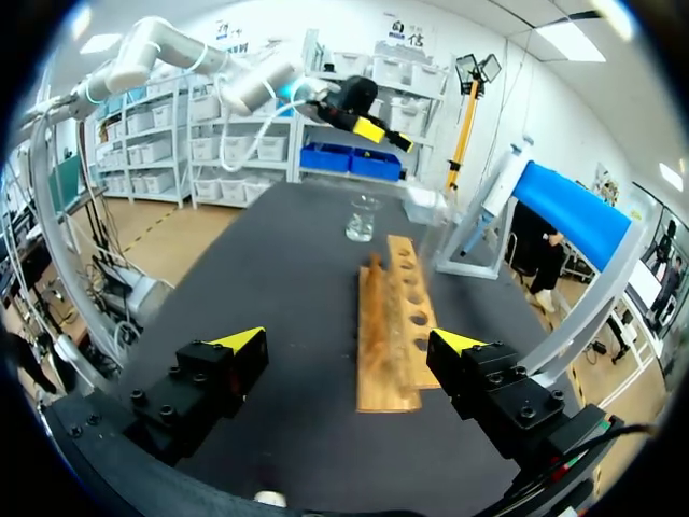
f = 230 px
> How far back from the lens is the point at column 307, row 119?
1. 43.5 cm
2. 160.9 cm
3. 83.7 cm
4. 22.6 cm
2.
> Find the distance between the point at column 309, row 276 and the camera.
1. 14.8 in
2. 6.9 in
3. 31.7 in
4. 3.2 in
1.
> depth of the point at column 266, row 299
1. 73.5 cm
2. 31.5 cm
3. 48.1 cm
2.
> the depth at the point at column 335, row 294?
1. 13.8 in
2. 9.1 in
1.
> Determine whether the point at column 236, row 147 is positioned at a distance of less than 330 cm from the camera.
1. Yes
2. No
1.
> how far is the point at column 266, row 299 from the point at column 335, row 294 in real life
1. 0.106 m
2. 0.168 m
1.
